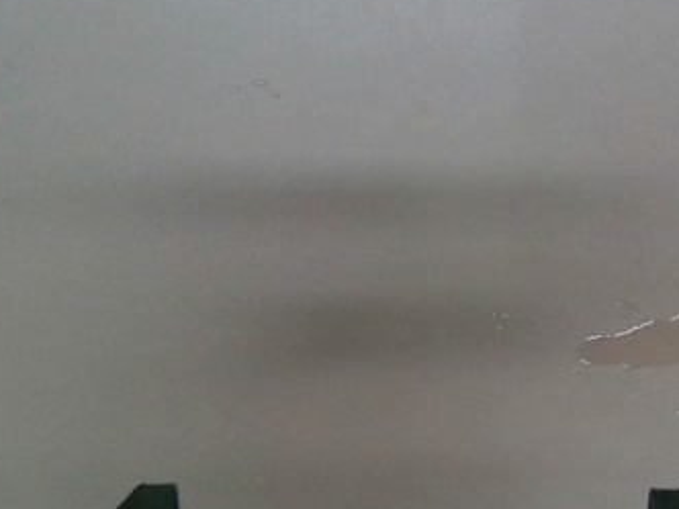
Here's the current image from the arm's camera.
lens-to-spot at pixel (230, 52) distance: 503 millimetres.
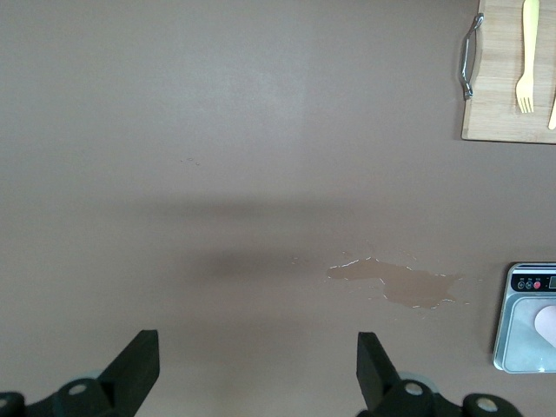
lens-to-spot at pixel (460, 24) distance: 490 millimetres.
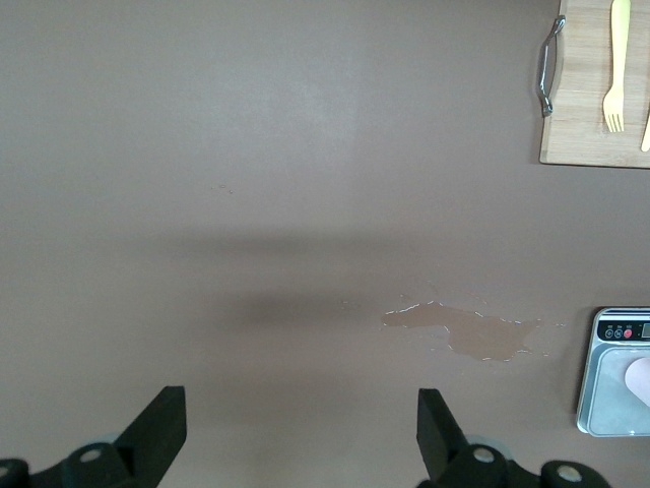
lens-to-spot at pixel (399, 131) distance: 502 millimetres.
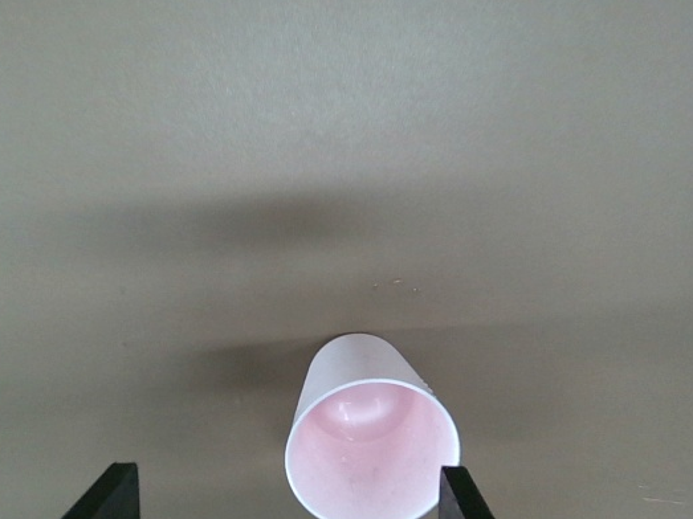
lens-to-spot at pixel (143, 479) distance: 298 millimetres.
